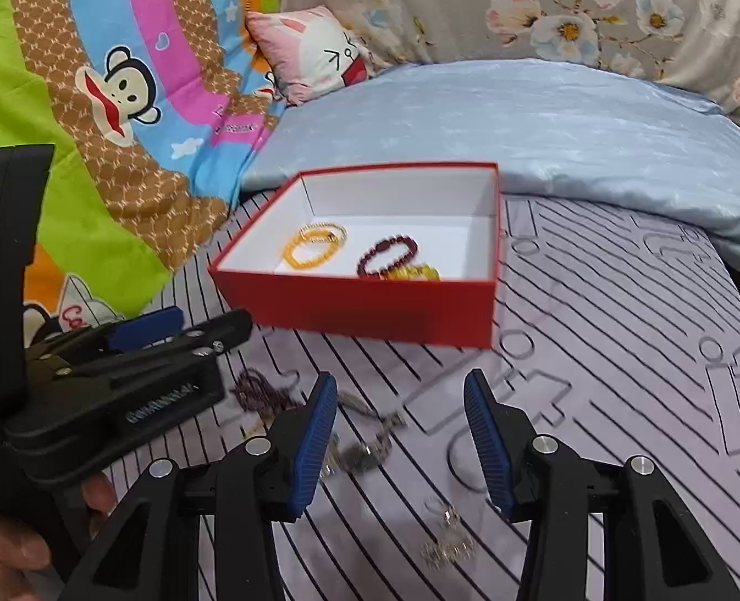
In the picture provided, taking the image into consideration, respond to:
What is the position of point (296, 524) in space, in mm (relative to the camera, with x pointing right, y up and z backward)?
(-48, -136, -172)

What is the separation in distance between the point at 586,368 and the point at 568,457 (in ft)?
0.56

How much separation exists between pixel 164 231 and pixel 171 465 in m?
0.51

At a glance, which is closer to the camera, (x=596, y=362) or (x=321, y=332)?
(x=596, y=362)

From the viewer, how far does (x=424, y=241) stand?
33.5 cm

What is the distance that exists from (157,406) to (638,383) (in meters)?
0.27

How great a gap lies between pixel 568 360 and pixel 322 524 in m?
0.20

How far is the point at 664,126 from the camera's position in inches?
17.06

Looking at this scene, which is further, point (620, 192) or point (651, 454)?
point (620, 192)

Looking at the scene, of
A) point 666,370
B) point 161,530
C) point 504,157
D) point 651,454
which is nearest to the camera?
point 161,530

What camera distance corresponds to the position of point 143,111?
17.44 inches

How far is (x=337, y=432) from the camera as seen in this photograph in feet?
0.70

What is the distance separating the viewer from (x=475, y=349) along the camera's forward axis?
233mm

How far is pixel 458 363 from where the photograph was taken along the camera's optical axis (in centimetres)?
22.9

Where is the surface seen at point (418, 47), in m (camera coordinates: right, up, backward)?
(0.141, 0.836, -0.892)

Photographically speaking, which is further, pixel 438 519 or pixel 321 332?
pixel 321 332

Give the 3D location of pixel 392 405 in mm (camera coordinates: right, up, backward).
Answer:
(14, -70, -218)

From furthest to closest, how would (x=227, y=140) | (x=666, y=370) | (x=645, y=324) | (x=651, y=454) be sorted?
(x=227, y=140)
(x=645, y=324)
(x=666, y=370)
(x=651, y=454)

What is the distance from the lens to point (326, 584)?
142mm

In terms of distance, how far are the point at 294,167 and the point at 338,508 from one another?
442 millimetres

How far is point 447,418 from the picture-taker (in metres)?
0.20

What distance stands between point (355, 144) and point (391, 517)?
19.02 inches

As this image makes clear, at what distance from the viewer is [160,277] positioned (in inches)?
16.82
